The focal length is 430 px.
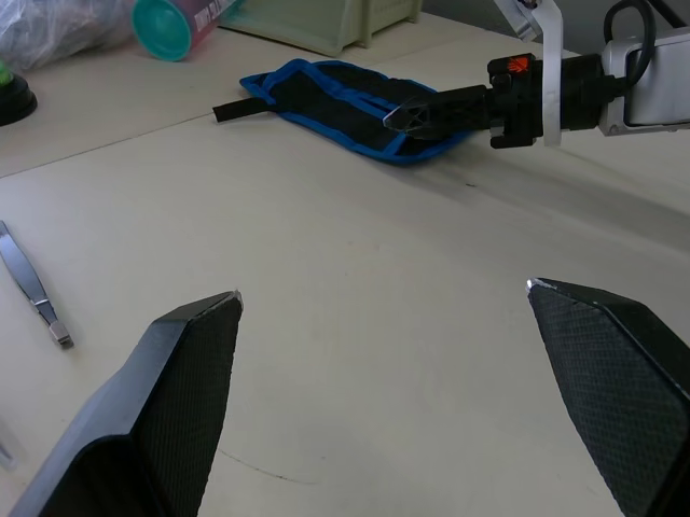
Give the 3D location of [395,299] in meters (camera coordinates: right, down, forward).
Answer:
(0.027, 0.023, 0.230)

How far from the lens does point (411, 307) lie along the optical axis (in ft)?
0.746

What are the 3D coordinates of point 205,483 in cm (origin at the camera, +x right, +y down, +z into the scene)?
(-2.5, 4.1, 7.6)

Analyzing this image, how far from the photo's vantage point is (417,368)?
0.652 feet

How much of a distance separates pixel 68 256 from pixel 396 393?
185 mm

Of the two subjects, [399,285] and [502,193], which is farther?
[502,193]

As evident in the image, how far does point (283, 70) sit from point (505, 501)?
38.3 cm

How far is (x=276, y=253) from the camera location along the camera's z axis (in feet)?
0.806

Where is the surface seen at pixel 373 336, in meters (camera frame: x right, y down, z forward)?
(0.014, 0.039, 0.210)

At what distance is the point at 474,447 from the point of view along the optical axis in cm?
17.3

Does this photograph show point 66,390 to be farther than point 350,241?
No

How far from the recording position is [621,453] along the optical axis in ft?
0.226

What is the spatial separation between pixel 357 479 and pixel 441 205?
0.200 metres

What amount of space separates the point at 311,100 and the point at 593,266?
0.274 meters

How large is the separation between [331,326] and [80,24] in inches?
16.29

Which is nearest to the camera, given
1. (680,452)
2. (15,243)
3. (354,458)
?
(680,452)

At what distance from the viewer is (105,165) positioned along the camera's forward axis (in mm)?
295

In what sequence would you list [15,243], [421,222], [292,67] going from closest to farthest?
[15,243] < [421,222] < [292,67]

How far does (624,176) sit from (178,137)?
1.253 ft

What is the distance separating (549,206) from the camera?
1.043 feet

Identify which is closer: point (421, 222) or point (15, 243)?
point (15, 243)

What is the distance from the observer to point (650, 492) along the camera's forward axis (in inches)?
2.46

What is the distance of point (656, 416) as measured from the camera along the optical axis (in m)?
0.061
